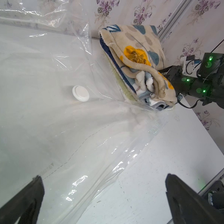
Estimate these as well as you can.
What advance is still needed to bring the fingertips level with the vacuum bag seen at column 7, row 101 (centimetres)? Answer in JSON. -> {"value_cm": 22.9}
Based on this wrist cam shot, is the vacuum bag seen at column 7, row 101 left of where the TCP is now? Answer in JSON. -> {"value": true}
